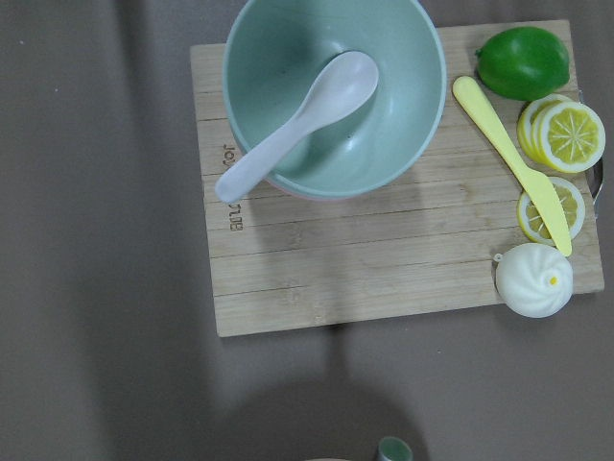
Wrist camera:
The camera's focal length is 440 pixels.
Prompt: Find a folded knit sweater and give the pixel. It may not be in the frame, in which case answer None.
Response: None

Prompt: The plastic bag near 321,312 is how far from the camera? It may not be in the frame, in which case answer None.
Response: None

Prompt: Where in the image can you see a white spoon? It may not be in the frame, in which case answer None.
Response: 298,126

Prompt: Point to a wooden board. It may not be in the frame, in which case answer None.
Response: 384,250

